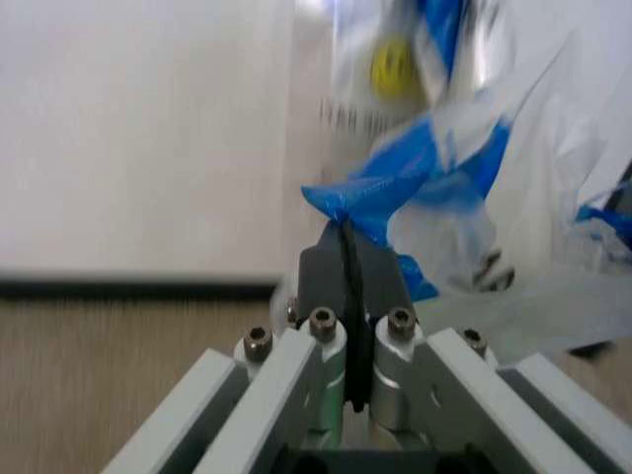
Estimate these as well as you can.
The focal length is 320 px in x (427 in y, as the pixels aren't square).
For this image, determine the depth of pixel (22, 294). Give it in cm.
55.4 cm
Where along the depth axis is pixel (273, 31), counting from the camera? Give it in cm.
42.3 cm
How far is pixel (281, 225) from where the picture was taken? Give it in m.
0.565 m
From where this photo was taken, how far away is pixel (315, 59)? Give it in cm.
38.4 cm
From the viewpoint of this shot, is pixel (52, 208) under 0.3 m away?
Nope
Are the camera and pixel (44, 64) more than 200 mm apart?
Yep
